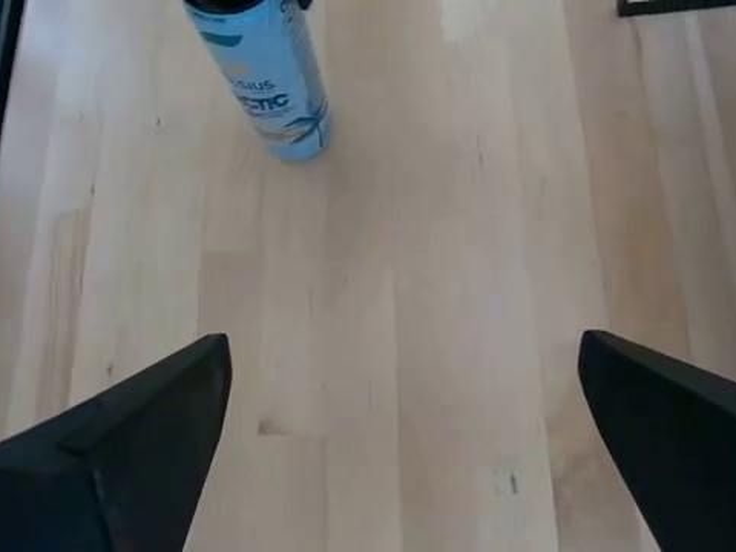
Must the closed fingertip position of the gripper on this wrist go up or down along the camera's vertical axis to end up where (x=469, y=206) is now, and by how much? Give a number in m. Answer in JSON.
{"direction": "up", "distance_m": 0.069}

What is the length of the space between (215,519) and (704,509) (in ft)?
1.05

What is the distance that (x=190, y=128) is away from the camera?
399 millimetres

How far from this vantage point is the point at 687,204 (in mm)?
348

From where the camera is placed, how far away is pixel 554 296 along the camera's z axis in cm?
34.1

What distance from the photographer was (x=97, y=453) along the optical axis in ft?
0.20

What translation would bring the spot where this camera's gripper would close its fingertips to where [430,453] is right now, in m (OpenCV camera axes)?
(0.033, 0.096, 0.215)

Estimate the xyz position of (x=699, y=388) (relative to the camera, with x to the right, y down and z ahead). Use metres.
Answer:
(0.052, 0.018, 0.080)

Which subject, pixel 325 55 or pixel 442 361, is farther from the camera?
pixel 325 55

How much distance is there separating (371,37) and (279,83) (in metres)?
0.15

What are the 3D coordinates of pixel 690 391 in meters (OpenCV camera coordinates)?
(0.050, 0.018, 0.078)

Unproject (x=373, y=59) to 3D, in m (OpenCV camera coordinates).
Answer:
(0.004, -0.173, 0.398)

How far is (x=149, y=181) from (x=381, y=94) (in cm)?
19.5

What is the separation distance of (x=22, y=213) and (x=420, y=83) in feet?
1.11

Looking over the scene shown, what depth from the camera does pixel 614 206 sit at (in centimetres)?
35.2

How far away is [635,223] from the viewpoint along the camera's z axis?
34.8 centimetres

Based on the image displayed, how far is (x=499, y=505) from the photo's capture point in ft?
1.03

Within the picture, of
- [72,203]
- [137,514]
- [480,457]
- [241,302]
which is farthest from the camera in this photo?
[72,203]

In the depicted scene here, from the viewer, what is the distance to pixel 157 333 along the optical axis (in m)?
0.36

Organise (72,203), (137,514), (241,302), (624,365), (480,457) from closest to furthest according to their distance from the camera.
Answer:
(137,514), (624,365), (480,457), (241,302), (72,203)

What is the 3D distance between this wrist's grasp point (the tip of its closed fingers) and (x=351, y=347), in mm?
239

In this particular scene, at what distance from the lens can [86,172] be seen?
39.9 cm

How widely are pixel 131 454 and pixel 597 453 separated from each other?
316mm

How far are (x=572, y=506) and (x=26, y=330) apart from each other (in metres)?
0.40

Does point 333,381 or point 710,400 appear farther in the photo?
point 333,381

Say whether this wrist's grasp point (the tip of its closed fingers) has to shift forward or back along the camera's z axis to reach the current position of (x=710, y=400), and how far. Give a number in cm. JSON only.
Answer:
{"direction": "back", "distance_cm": 3.4}

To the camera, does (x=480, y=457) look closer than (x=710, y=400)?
No
